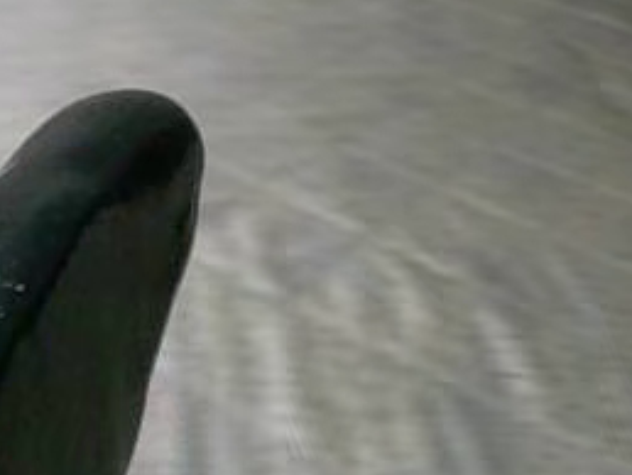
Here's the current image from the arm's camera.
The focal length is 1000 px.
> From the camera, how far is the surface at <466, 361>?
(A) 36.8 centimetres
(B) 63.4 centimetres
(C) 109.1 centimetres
B
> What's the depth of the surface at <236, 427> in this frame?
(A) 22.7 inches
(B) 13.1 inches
A
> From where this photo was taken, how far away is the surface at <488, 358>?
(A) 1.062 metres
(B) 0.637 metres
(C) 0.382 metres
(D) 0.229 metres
B
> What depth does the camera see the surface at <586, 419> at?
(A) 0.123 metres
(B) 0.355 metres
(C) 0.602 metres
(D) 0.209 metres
C
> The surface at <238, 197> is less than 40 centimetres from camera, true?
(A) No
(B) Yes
A
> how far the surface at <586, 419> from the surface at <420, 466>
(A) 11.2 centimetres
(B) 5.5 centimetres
A
